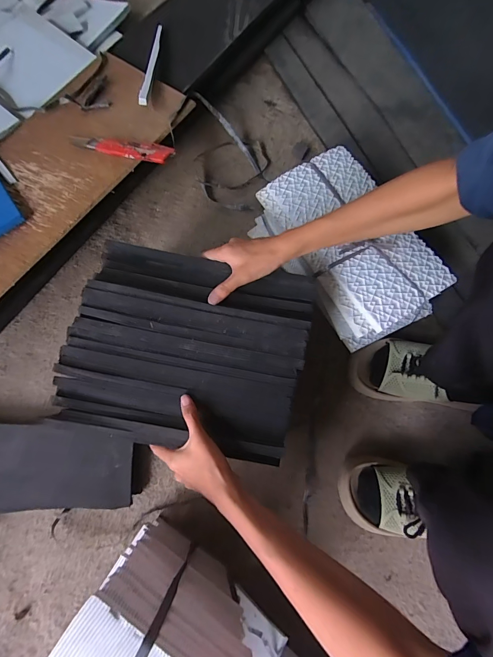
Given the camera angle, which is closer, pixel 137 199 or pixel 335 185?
pixel 335 185

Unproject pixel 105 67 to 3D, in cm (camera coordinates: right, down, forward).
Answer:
(-26.8, -49.5, 62.8)

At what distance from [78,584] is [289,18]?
3.739ft

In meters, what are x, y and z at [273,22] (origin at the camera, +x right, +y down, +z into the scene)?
(0.058, -0.655, 0.708)

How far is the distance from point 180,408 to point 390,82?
79.1cm

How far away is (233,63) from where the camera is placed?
677 millimetres

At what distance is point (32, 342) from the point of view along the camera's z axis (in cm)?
55.5

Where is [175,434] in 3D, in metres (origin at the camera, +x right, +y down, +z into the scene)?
(-0.082, 0.123, 0.382)

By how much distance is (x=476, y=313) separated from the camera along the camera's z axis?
27.8 cm

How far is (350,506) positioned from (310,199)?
0.462 m

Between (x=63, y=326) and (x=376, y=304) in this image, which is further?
(x=63, y=326)

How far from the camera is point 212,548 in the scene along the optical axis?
1.594 feet

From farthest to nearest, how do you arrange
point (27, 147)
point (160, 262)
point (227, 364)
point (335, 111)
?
point (335, 111) > point (27, 147) > point (160, 262) > point (227, 364)

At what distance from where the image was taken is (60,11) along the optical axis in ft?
2.305

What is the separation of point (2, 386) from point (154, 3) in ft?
2.936

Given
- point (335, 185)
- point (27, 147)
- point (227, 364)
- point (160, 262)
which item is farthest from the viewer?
point (27, 147)

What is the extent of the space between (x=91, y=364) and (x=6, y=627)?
0.411 m

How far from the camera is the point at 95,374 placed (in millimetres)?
388

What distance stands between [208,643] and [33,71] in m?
0.916

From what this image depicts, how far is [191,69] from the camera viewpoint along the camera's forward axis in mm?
781

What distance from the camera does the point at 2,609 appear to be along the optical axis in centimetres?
46.9

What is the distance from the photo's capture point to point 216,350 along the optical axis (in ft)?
1.312
